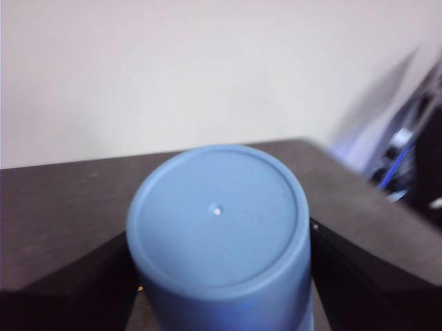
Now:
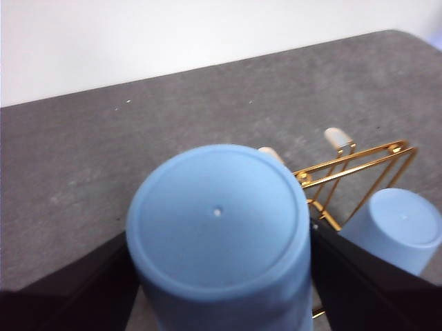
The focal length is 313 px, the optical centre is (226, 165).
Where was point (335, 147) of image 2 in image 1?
hidden
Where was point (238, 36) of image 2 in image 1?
[188, 133]
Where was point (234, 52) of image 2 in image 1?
[183, 144]
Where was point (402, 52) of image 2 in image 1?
[309, 155]
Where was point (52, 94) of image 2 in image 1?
[30, 165]
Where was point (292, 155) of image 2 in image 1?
hidden
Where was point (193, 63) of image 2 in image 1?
[151, 149]
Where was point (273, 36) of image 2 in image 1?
[214, 135]
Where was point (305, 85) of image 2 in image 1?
hidden
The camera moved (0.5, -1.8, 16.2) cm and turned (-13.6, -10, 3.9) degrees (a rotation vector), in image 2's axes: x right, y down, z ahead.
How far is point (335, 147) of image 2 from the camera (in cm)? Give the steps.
Match in image 1: hidden, so can't triangulate
Estimated depth ≈ 30.3 cm
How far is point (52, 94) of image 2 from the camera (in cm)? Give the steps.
Match in image 1: (30, 165)
Lens distortion: small
Without the rotation = (30, 165) rotated by (13.6, 10, -3.9) degrees = (94, 103)
Disparity in x = 94 - 52 = 42 px
Pixels from centre = 94 - 226 = -132 px
Depth = (focal length · move right - pixels from centre · move ahead) / disparity = (313 · 0.5 - (-132) · 16.2) / 42 = (156.5 - (-2138.4)) / 42 = 2294.9 / 42 = 54.6 cm
